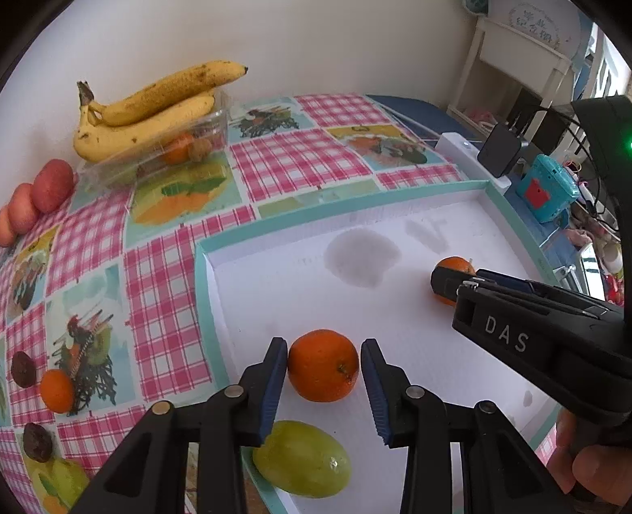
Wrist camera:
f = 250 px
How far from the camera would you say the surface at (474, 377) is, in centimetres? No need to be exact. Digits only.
14

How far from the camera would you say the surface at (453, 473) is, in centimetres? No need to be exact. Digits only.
10

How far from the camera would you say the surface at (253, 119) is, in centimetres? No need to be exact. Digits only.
31

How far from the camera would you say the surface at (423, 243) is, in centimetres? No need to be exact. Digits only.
20

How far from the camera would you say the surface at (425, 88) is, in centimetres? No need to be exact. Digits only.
43

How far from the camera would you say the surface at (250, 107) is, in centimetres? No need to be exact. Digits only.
33

